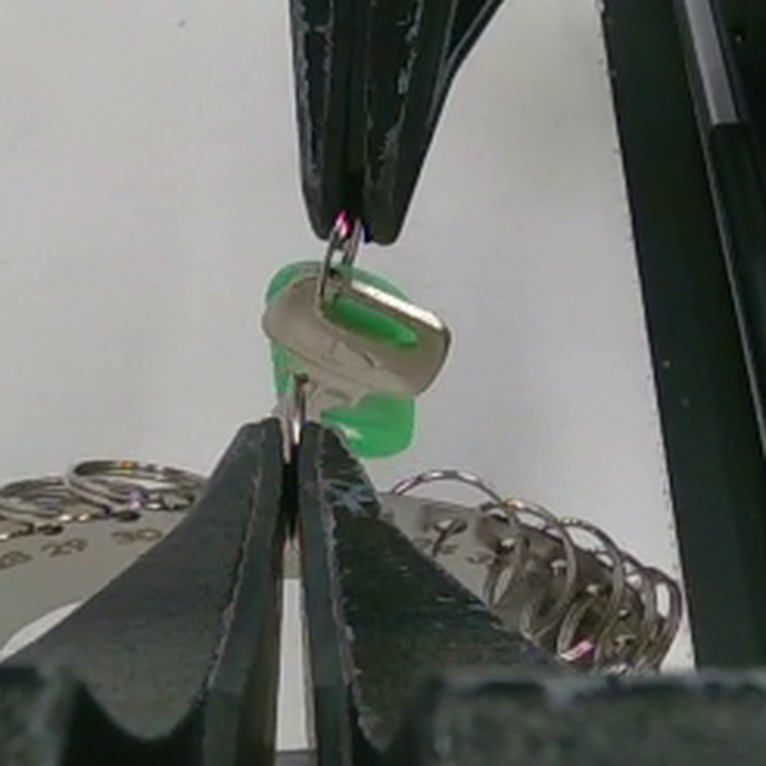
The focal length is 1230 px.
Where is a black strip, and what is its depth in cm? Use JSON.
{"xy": [727, 524], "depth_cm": 38.3}
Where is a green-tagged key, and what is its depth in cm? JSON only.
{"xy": [368, 347], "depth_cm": 16.2}
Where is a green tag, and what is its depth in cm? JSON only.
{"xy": [375, 425], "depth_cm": 17.1}
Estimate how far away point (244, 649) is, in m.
0.083
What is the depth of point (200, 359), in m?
0.425
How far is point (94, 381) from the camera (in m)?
0.421
